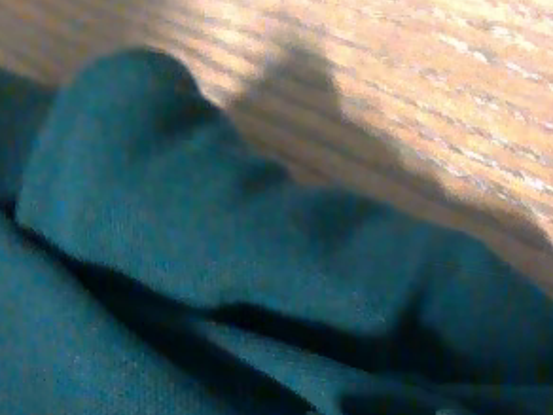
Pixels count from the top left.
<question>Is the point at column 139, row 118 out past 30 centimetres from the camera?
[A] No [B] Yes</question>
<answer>[A]</answer>
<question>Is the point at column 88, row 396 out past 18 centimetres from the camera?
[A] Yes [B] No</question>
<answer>[B]</answer>
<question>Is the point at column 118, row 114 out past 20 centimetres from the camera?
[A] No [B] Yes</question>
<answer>[A]</answer>
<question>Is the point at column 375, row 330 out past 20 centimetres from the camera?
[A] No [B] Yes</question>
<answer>[A]</answer>
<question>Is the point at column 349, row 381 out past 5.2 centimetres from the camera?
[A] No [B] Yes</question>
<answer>[B]</answer>
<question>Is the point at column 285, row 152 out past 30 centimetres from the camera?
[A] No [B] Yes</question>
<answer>[A]</answer>
